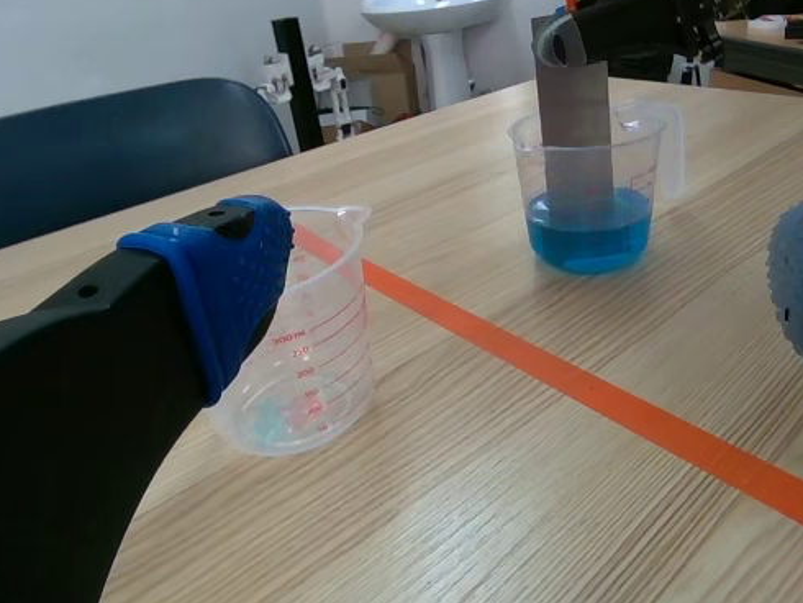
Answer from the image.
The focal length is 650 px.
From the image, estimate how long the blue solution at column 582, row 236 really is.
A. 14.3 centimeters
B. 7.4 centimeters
B.
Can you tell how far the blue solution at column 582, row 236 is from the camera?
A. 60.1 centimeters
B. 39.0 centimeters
B.
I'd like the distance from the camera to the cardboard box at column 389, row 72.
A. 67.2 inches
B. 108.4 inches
B.
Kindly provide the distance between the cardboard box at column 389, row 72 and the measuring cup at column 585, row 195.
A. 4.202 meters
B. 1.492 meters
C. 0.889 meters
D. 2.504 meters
D.
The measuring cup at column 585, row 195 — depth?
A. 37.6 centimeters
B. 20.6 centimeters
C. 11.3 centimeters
A.
